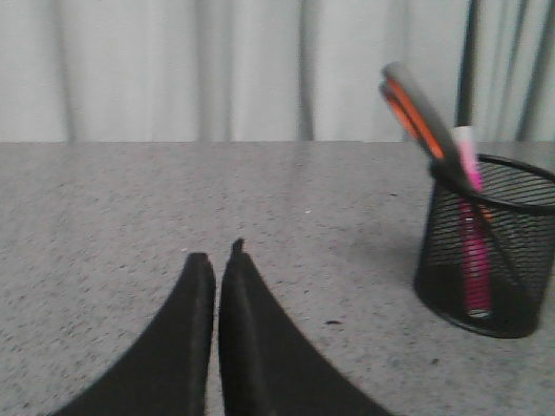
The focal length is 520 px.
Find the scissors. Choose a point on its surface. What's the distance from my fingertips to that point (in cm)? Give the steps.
Where the fingertips would meet: at (218, 290), depth ~ 11.6 cm
Scissors: at (409, 103), depth ~ 31.0 cm
Ahead = object depth - fingertip depth = 31.0 - 11.6 = 19.4 cm
Right of the fingertips ~ 11.4 cm
Down from the fingertips ~ -5.7 cm
Distance = sqrt(ahead**2 + right**2 + down**2) = sqrt(19.4**2 + 11.4**2 + (-5.7)**2) = 23.2 cm
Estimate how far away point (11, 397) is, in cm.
26.6
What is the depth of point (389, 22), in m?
0.63
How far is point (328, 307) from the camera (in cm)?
35.3
